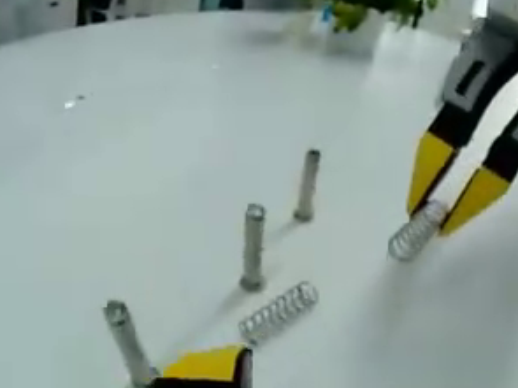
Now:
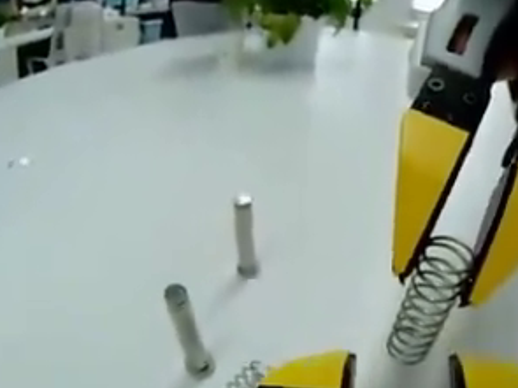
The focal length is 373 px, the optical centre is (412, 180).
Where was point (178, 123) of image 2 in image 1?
[245, 87]
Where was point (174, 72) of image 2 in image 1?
[240, 42]
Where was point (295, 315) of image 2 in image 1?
[340, 256]
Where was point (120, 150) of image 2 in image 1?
[190, 101]
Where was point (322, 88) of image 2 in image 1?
[378, 75]
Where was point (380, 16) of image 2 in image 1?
[440, 18]
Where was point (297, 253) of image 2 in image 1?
[347, 210]
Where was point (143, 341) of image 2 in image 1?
[202, 256]
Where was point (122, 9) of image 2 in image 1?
out of view
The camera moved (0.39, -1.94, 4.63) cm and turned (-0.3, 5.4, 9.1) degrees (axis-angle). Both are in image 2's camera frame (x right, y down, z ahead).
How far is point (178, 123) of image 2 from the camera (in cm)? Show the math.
Same point in image 1: (245, 87)
Lens distortion: too large to triangulate
Estimated depth ≈ 43.5 cm
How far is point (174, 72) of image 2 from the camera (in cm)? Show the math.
Same point in image 1: (240, 42)
Lens distortion: too large to triangulate
Estimated depth ≈ 67.5 cm
